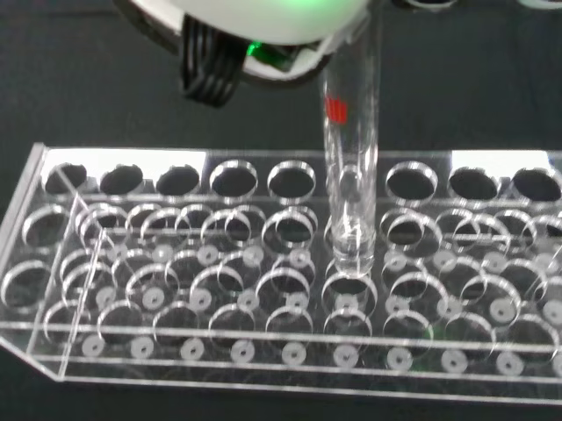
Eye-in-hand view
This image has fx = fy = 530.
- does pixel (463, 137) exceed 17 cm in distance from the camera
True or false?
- true
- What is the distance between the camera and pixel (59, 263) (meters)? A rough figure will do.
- About 0.22 m from the camera.
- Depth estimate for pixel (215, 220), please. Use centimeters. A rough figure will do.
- Maybe 22 cm.
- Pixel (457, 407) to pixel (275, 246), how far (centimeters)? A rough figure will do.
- About 11 cm apart.
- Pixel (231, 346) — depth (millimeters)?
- About 252 mm.
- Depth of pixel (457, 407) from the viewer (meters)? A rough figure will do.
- Looks like 0.23 m.
